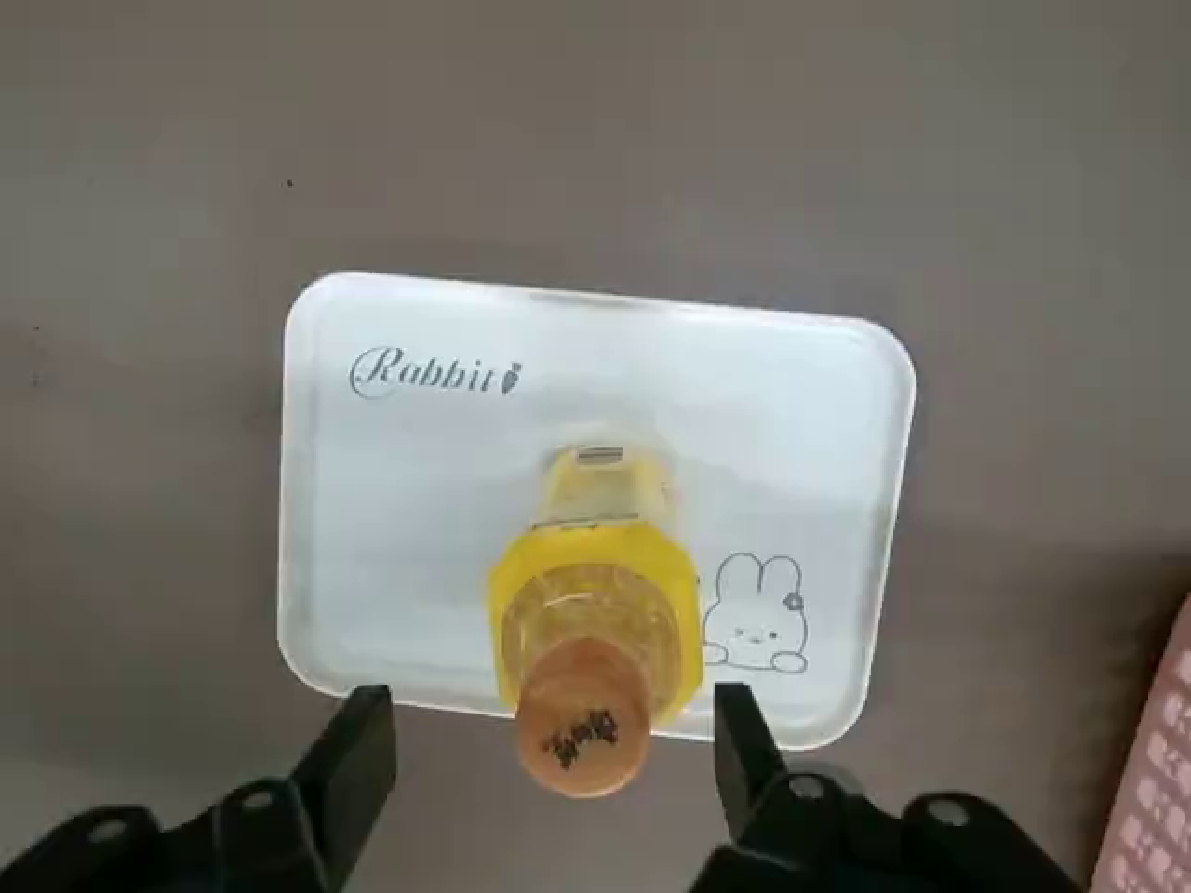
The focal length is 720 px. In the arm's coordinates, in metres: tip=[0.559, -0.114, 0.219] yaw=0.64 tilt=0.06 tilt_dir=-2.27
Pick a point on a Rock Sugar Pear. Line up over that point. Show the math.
Rock Sugar Pear: at (594, 624)
Going straight down, the gripper lands at: (558, 701)
Error right in the image ≈ 0.006 m
Error up in the image ≈ 0.010 m
Image right, in the arm's axes = (cos(yaw), sin(yaw)) = (cos(0.64), sin(0.64)) = (0.802, 0.597)
Image up, in the arm's axes = (-sin(yaw), cos(yaw)) = (-0.597, 0.802)
Move = error right · image right + error up · image up = 0.006 · (0.802, 0.597) + 0.010 · (-0.597, 0.802) = (-0.001, 0.012) m
Goal = tip + move = (0.559, -0.114) + (-0.001, 0.012) = (0.558, -0.102) m
Distance to move = √((-0.001)² + 0.012²) = 0.012 m
Lined up before the move (within 0.02 m)? 0.012 < 0.02, so yes
